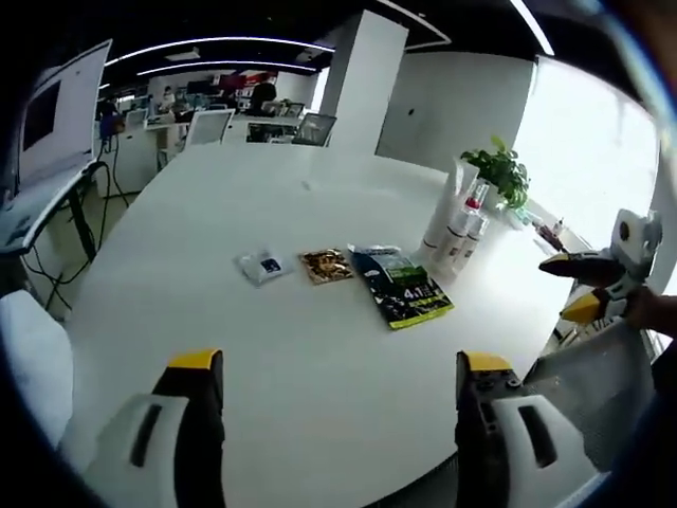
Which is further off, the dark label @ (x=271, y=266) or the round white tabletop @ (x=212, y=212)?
the round white tabletop
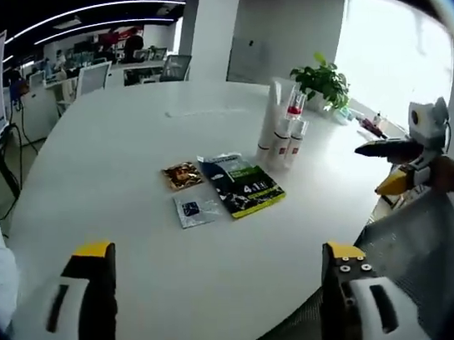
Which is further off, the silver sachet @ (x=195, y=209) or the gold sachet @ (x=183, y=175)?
the gold sachet
